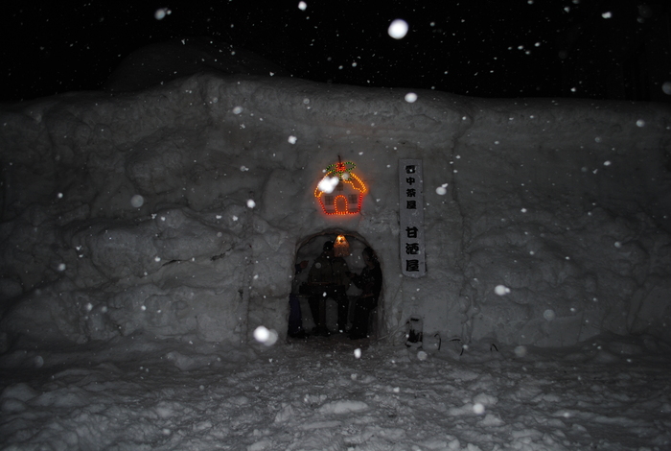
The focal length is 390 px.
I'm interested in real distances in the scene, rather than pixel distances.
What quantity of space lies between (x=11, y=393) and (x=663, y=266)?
816 centimetres

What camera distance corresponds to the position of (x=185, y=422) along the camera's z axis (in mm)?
3520

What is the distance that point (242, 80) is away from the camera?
6.04m

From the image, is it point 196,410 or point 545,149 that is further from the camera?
point 545,149

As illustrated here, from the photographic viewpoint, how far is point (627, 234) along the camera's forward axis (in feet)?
19.9

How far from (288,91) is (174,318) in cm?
371

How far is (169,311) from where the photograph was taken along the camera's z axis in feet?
17.7

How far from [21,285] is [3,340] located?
0.78 meters

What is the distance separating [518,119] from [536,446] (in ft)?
16.3

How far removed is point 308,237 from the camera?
6594mm

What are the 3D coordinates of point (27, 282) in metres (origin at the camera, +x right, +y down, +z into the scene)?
(-4.39, 0.81, 5.59)

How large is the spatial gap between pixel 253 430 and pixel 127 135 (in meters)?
4.99

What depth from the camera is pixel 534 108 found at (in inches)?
250

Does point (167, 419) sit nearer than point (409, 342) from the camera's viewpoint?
Yes

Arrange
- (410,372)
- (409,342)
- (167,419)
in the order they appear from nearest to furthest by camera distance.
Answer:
1. (167,419)
2. (410,372)
3. (409,342)

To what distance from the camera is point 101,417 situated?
10.9 feet

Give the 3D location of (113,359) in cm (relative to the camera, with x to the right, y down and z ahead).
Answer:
(-280, 169, 495)

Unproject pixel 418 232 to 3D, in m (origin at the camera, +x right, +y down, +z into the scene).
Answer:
(1.30, 0.11, 6.18)

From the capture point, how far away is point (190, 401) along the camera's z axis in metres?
3.93

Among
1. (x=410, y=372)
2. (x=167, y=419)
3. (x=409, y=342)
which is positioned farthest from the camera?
(x=409, y=342)

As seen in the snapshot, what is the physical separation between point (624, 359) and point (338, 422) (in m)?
4.03

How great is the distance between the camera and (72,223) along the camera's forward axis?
18.8 ft

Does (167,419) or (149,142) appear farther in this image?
(149,142)
